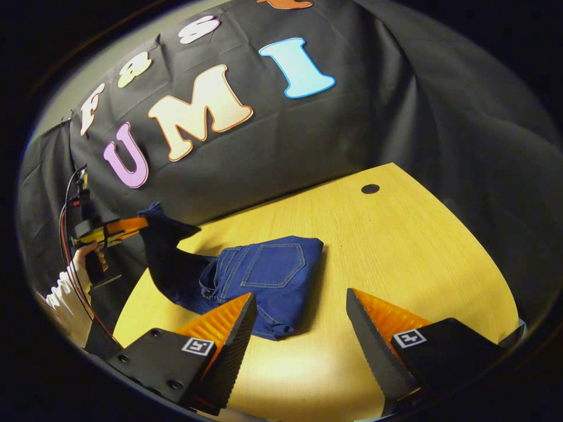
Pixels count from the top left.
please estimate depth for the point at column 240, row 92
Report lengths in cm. 46.4
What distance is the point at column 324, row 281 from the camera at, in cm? 32.2
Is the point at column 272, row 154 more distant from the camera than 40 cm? Yes.
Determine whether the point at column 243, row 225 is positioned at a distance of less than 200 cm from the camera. Yes.
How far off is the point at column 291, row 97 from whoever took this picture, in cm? 46.3
